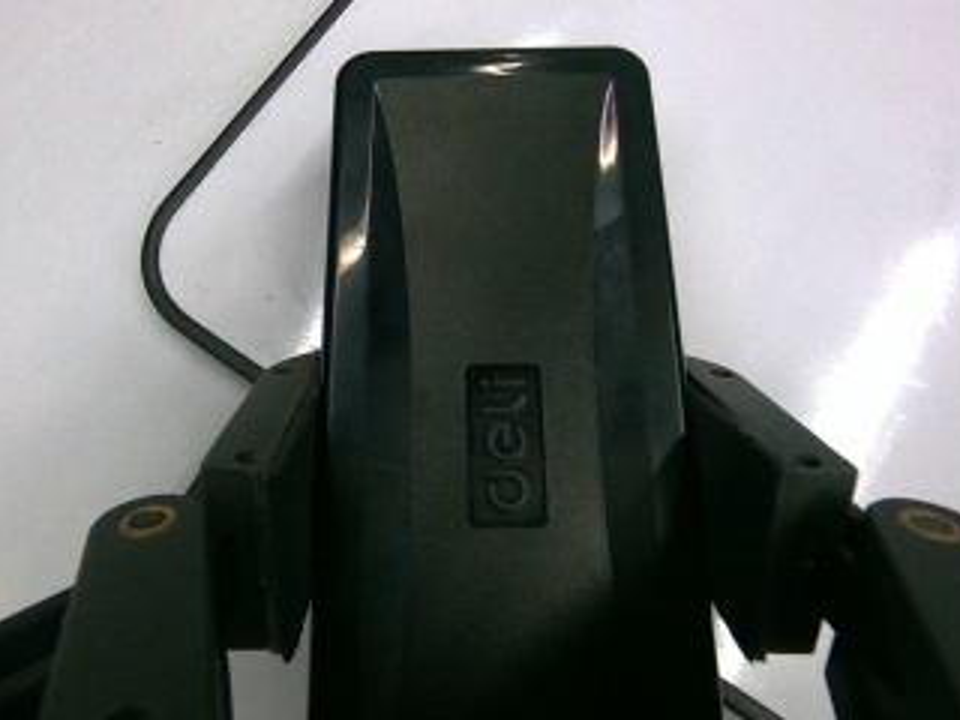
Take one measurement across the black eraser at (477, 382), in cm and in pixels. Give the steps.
True size ~ 4.5 cm
Edge pixels: (325, 382), (679, 382)
Apparent size = 679 - 325 = 354 px
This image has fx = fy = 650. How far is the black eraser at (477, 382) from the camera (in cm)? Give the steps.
Distance from the camera = focal length * true size / apparent size = 650 * 4.5 / 354 = 8.3 cm
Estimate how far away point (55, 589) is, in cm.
11.7
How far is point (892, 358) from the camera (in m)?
0.118
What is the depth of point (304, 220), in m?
0.133
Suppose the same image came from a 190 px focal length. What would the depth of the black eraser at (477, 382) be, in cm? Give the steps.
Distance from the camera = focal length * true size / apparent size = 190 * 4.5 / 354 = 2.4 cm
